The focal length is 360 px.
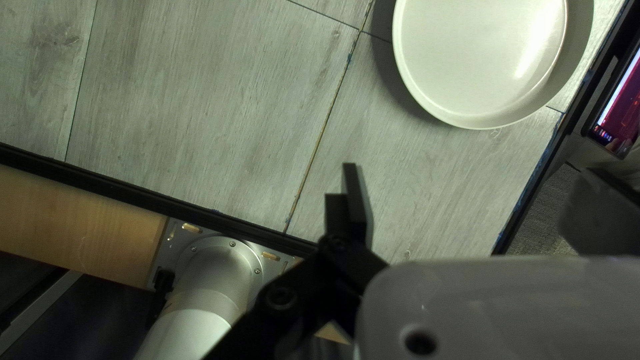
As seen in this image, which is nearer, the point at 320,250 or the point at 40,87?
the point at 320,250

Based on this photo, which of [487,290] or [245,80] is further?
[245,80]

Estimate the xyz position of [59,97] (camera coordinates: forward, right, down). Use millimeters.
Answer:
(455, -328, -104)

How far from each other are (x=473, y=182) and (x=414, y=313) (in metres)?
0.488

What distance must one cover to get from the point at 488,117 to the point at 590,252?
15.33 inches

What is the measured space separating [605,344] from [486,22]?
0.483 m

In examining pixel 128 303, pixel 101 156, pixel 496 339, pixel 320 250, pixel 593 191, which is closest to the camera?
pixel 496 339

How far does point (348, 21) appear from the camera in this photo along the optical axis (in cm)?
44.9

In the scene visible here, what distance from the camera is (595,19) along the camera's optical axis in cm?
46.4

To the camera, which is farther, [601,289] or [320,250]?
[320,250]

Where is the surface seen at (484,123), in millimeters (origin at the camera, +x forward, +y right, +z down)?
(476, 221, -74)

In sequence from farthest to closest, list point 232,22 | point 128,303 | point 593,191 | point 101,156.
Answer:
point 128,303
point 101,156
point 232,22
point 593,191

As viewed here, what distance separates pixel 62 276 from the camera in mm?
738

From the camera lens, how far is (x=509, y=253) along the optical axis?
1.931ft

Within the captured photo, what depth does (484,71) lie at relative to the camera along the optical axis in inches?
18.57

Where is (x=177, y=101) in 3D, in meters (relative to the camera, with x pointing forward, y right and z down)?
(0.464, -0.181, -0.101)

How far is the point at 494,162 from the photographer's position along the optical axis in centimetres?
50.8

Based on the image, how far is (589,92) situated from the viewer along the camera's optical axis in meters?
0.489

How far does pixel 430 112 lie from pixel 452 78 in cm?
5.1

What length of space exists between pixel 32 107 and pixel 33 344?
439mm

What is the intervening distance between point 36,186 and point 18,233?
0.259ft

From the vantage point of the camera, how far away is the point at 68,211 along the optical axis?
496 mm

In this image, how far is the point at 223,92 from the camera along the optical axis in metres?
0.464
